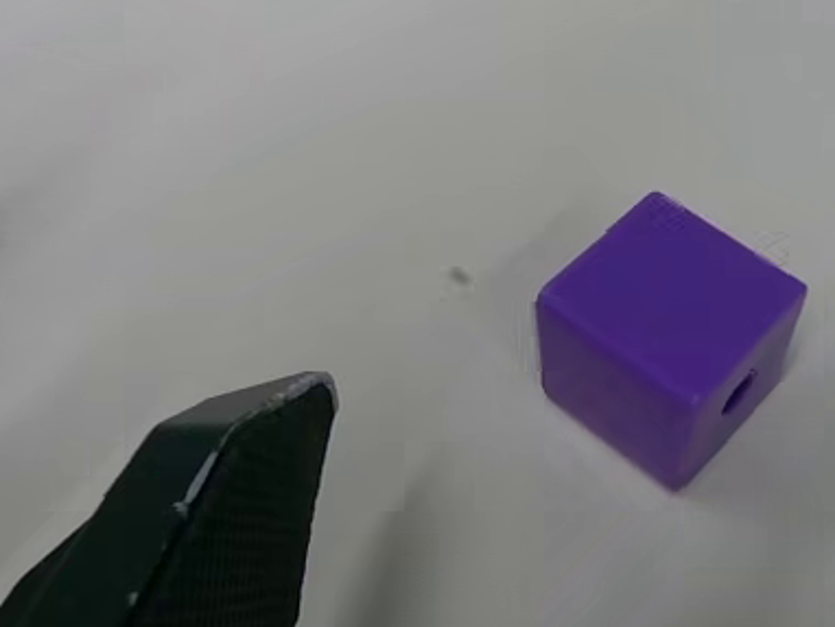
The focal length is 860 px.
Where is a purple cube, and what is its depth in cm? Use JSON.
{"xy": [669, 337], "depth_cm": 11.8}
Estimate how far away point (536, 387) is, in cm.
14.7
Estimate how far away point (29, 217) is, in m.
0.178
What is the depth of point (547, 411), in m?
0.144
